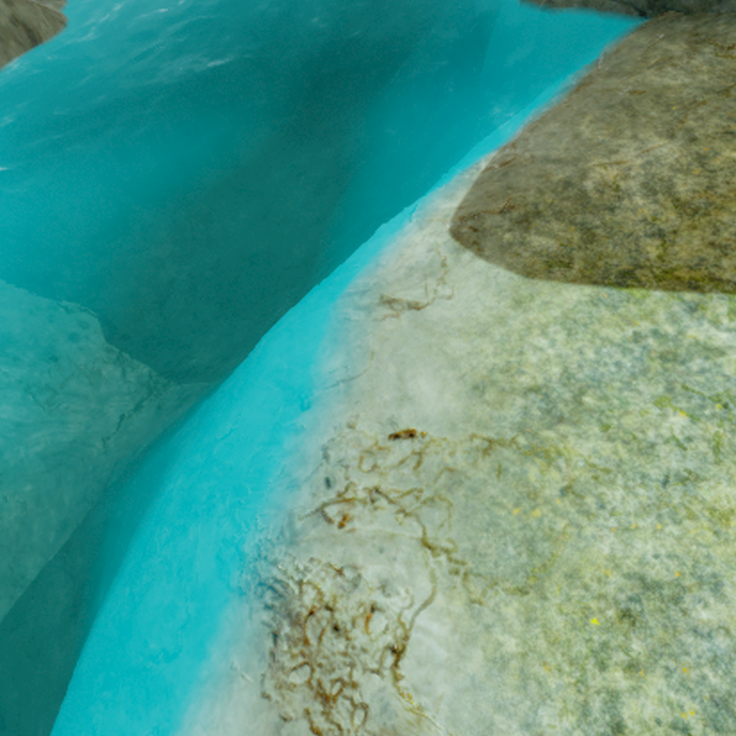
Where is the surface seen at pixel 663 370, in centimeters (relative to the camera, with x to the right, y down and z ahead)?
(256, -2, 540)

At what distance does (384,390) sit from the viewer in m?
5.90

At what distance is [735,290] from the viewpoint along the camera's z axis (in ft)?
18.7

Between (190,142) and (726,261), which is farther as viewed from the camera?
(190,142)

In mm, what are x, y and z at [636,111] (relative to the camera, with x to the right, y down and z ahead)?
(3260, -3182, 7165)

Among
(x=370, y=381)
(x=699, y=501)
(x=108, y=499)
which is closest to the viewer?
(x=699, y=501)

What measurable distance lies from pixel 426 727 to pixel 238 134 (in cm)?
1464

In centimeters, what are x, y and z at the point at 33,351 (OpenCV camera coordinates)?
(-736, -38, 1178)

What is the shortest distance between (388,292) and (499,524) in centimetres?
281

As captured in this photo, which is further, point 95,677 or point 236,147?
point 236,147

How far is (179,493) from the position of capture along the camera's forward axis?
6.62 m

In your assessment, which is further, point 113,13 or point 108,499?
point 113,13

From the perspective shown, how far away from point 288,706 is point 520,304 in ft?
13.6

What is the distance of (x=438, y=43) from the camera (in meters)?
13.1

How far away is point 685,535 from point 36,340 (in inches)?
480

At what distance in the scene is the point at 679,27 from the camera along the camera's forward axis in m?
7.97

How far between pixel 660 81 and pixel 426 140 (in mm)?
5613

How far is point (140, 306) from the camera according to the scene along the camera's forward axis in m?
13.3

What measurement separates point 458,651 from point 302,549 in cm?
151

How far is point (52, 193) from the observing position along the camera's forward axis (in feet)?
42.1

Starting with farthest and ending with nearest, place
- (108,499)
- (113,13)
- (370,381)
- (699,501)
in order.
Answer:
(113,13)
(108,499)
(370,381)
(699,501)

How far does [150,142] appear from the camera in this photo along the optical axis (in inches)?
554

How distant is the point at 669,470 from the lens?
16.3ft
